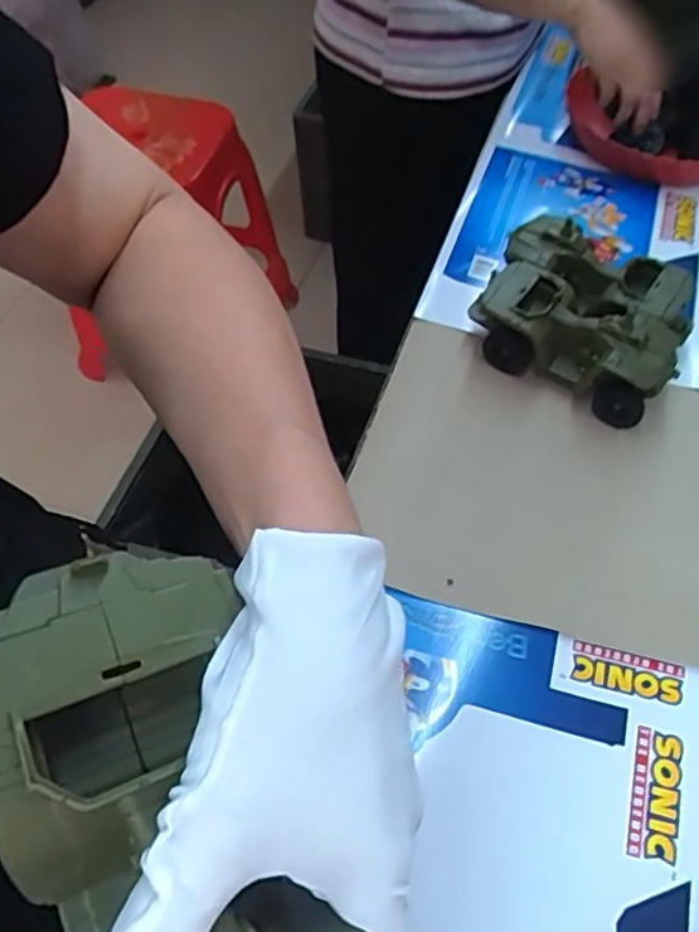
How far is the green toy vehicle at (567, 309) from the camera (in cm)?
66.3
